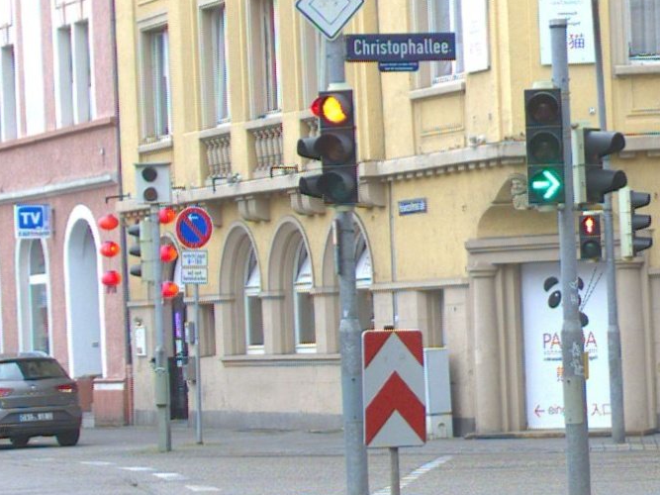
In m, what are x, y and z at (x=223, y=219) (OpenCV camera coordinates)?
(-1.49, -0.39, 47.40)

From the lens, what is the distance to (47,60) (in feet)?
212

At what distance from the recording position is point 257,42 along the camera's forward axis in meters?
52.0

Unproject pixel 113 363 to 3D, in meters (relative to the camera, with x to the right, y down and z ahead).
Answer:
(-3.87, 2.07, 61.14)

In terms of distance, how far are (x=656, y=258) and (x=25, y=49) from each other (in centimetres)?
2533

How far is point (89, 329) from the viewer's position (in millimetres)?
62075

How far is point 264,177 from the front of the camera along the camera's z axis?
169 ft

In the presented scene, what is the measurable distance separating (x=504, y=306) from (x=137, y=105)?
52.3 feet

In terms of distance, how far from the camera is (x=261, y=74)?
5187 centimetres

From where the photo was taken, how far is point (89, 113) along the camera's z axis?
6160cm

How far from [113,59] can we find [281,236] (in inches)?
333

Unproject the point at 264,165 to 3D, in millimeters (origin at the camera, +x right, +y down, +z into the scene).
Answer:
(-999, -1231, 52089)

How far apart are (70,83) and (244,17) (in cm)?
970

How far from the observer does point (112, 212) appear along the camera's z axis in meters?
60.7

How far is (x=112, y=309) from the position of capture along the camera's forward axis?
61.2 metres

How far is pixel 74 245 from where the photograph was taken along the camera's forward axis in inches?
2462
